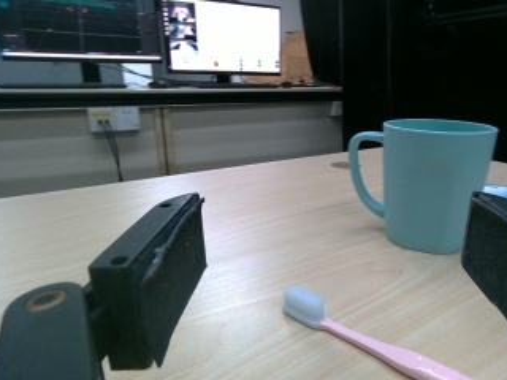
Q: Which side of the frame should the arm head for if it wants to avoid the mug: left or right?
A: Left.
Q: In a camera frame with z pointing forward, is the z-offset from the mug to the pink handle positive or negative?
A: Negative.
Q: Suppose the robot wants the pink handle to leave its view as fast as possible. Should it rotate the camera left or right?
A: Left.
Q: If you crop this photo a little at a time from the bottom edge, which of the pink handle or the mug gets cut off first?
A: The pink handle.
